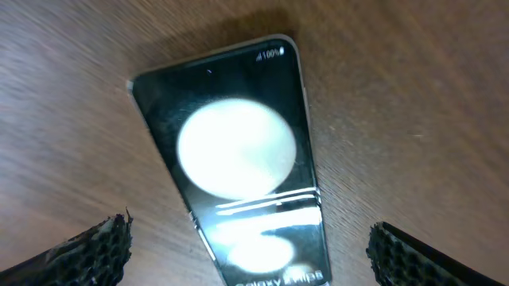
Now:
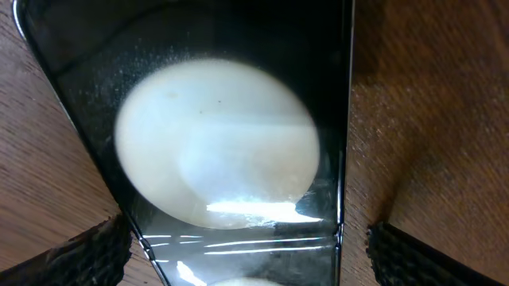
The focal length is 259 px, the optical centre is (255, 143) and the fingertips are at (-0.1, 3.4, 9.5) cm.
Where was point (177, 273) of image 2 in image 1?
[215, 238]
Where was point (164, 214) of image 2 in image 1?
[204, 192]
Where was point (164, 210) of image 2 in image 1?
[204, 189]
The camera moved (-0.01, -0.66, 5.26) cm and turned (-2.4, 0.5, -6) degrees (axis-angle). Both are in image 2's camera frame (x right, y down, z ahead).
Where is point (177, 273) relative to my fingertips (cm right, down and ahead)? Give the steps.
Match in image 1: (215, 238)
Lens distortion: small
With the camera's turn undone = (215, 238) rotated by (2.4, -0.5, 6) degrees = (204, 221)
Disparity in y = 221 − 273 = -52 px
Pixels from centre = 221 − 143 = 78 px
Depth = (focal length × move down − pixels from centre × move ahead) ÷ disparity = (259 × (-0.66) − 78 × 5.26) ÷ (-52) = (-170.94 − 410.28) ÷ (-52) = -581.22 ÷ (-52) = 11.2 cm
Right of the camera = (x − centre x) × depth ÷ focal length = (177 − 255) × 11.2 ÷ 259 = -3.4 cm
Down from the camera = (y − centre y) × depth ÷ focal length = (273 − 143) × 11.2 ÷ 259 = 5.6 cm
Offset = (right, down, depth) − fingertips = (-3.4, 5.6, 11.2) − (-0.1, 3.4, 9.5) = (-3.3, 2.2, 1.7) cm
If I closed now, would that point be between the fingertips? no
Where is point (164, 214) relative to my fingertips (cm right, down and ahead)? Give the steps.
Match in image 1: (204, 192)
Lens distortion: small
With the camera's turn undone = (204, 192) rotated by (2.4, -0.5, 6) degrees = (198, 175)
Disparity in y = 175 − 214 = -39 px
Pixels from centre = 175 − 143 = 32 px
Depth = (focal length × move down − pixels from centre × move ahead) ÷ disparity = (259 × (-0.66) − 32 × 5.26) ÷ (-39) = (-170.94 − 168.32) ÷ (-39) = -339.26 ÷ (-39) = 8.7 cm
Right of the camera = (x − centre x) × depth ÷ focal length = (164 − 255) × 8.7 ÷ 259 = -3.1 cm
Down from the camera = (y − centre y) × depth ÷ focal length = (214 − 143) × 8.7 ÷ 259 = 2.4 cm
Offset = (right, down, depth) − fingertips = (-3.1, 2.4, 8.7) − (-0.1, 3.4, 9.5) = (-3.0, -1.0, -0.8) cm
If I closed now, would that point be between the fingertips? maybe
